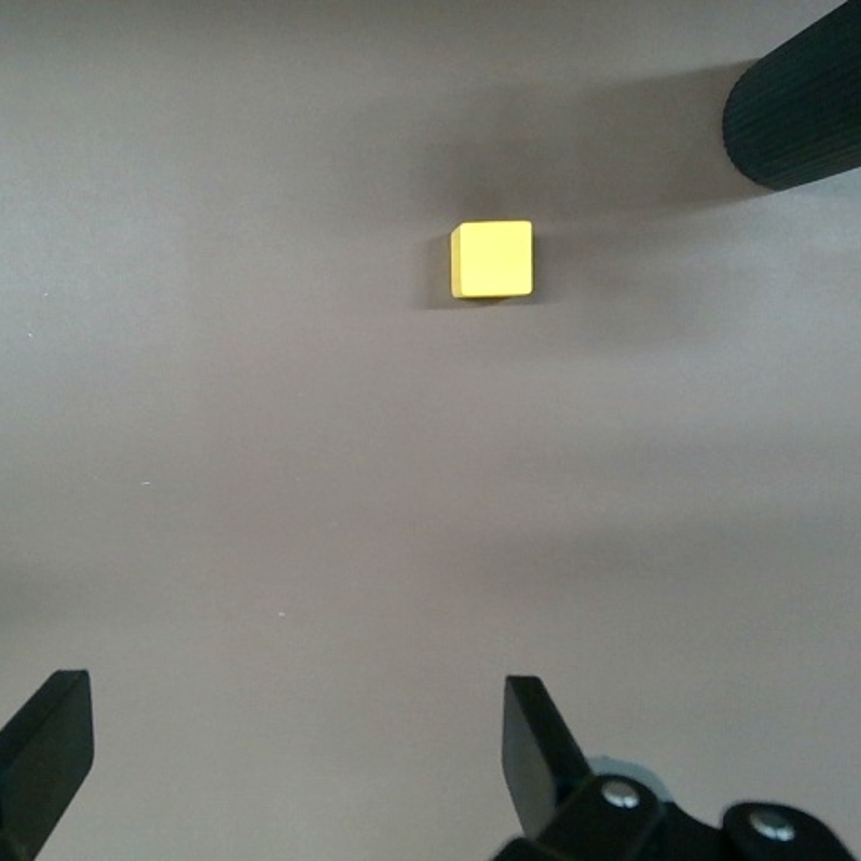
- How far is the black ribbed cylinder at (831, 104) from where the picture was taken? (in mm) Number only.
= 399
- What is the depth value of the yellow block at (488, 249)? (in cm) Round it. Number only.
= 48
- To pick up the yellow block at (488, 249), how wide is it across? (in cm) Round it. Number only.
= 5
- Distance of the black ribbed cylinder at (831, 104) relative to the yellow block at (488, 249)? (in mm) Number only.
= 208
